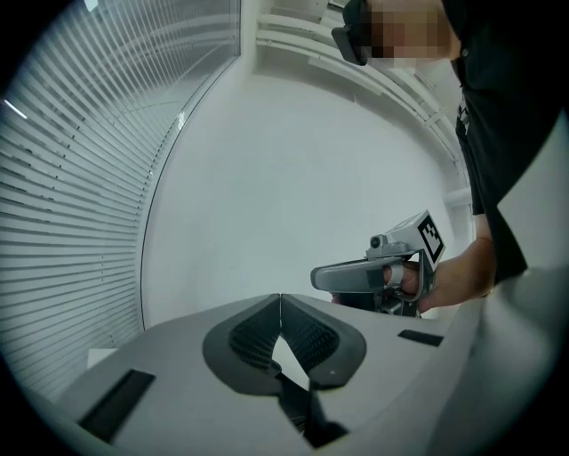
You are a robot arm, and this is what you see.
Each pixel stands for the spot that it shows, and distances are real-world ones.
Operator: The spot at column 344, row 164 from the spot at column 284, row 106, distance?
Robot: 0.661 meters.
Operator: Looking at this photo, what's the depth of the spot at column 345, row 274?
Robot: 0.128 meters.
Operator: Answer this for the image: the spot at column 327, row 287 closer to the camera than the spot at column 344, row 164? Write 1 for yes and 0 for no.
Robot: 1
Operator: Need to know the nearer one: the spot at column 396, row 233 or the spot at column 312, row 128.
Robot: The spot at column 396, row 233.
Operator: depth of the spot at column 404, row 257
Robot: 0.127 meters.
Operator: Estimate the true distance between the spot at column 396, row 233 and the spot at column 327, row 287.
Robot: 0.128 meters.
